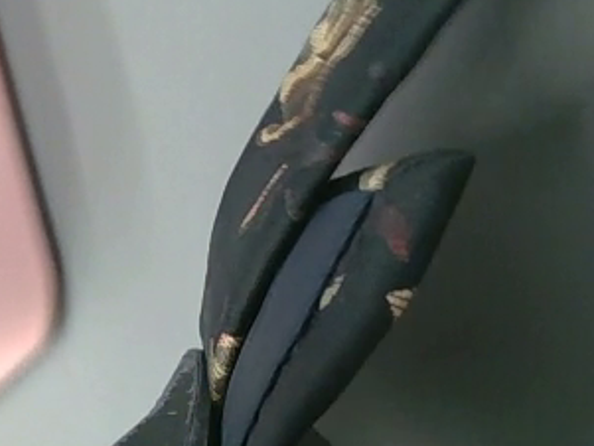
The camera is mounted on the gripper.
Of the two, pixel (464, 133) and pixel (383, 277), the one nearest the camera is pixel (383, 277).
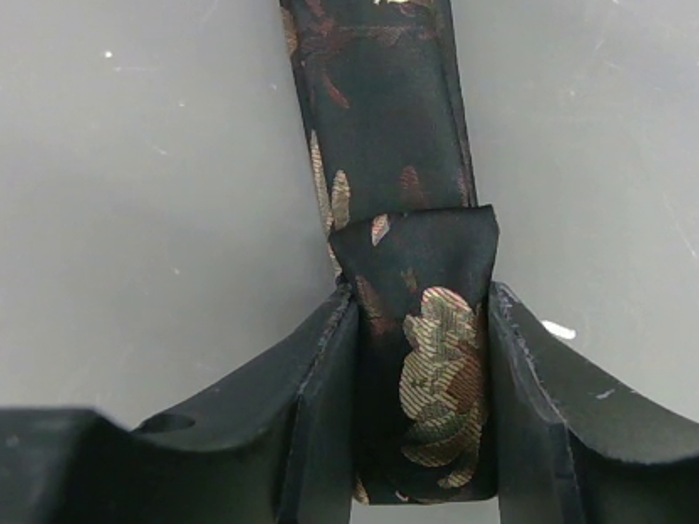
Of the two, pixel (208, 211) and pixel (74, 474), the one nearest the camera is pixel (74, 474).
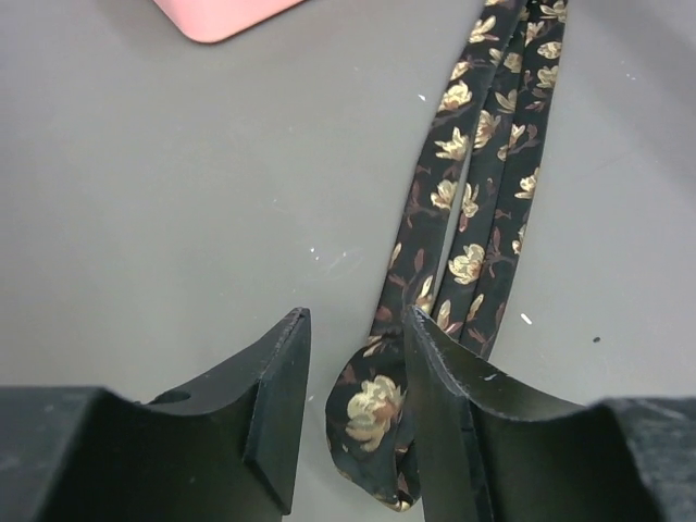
Of the two, pixel (489, 501) and pixel (662, 349), the one nearest the camera is pixel (489, 501).
